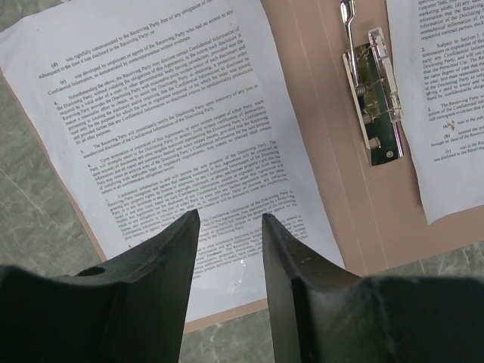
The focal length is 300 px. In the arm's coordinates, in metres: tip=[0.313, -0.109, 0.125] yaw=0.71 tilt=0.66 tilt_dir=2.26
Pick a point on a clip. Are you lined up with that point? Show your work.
Clip: at (368, 67)
Where the gripper would land if lowered straight down: (232, 175)
Offset right in the image: about 0.108 m
Offset up in the image: about 0.089 m
Image right, in the arm's axes = (cos(yaw), sin(yaw)) = (cos(0.71), sin(0.71)) = (0.758, 0.652)
Image up, in the arm's axes = (-sin(yaw), cos(yaw)) = (-0.652, 0.758)
Move = offset right * image right + offset up * image up = 0.108 * (0.758, 0.652) + 0.089 * (-0.652, 0.758) = (0.024, 0.138) m
New position = tip + move = (0.313, -0.109) + (0.024, 0.138) = (0.337, 0.029) m
Length of the move = sqrt(0.024^2 + 0.138^2) = 0.140 m
Lined up (within 0.02 m)? 0.140 >= 0.02, so no
